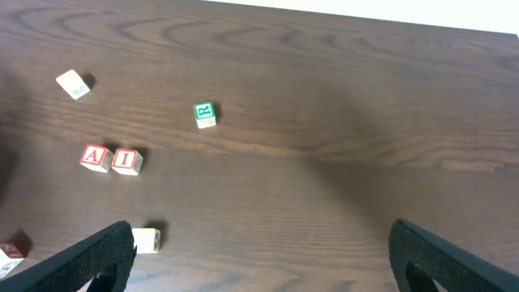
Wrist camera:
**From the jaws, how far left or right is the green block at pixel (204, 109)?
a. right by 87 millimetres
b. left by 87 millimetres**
b

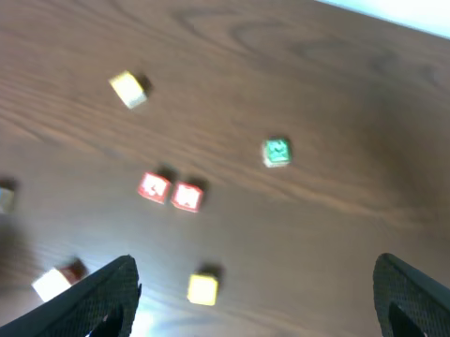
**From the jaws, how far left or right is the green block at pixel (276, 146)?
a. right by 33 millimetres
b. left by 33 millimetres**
a

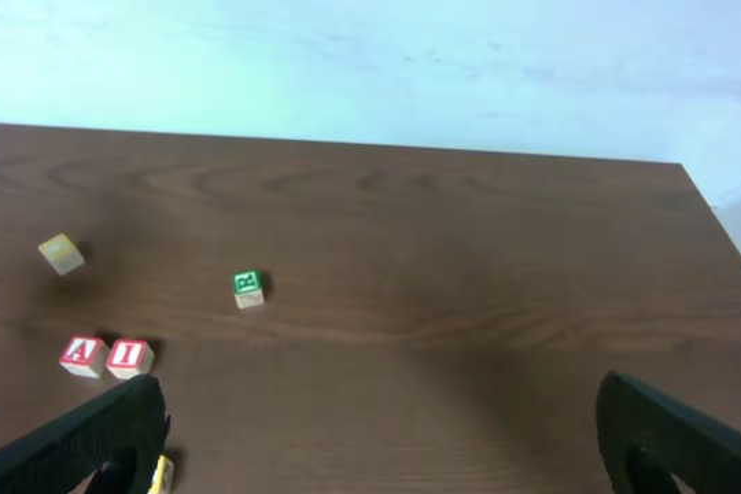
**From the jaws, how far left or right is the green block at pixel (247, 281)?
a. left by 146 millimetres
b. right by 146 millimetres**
a

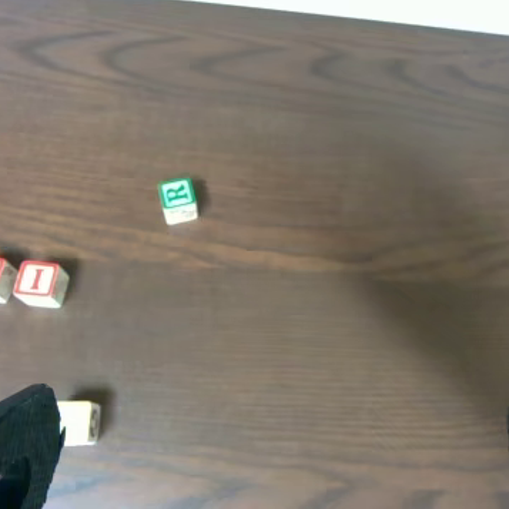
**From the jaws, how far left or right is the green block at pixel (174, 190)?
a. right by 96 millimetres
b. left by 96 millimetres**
b

